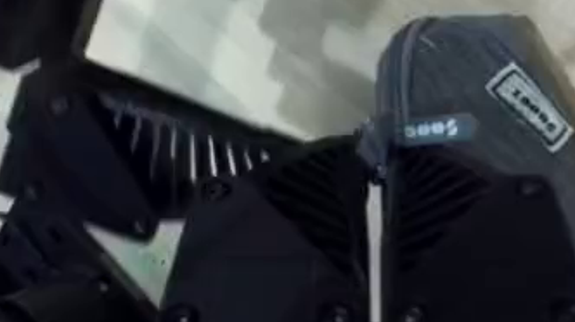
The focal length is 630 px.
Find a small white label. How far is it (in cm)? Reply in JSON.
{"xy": [511, 85], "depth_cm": 22.8}
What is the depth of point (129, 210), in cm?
20.2
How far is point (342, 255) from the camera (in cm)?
15.2
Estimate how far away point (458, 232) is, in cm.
15.1
